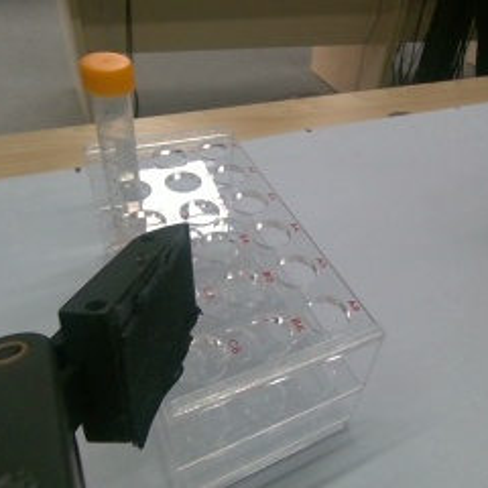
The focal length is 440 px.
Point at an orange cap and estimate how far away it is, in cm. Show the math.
Pixel: (106, 68)
Endpoints: (82, 75), (133, 75)
Span in the image = 133 - 82 = 51 px
Actual span: about 2.0 cm
Depth = focal length * actual span / span in the image = 440 * 2.0 / 51 = 17.3 cm
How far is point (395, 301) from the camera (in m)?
0.269
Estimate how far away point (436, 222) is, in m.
0.335
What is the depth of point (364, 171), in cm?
37.5
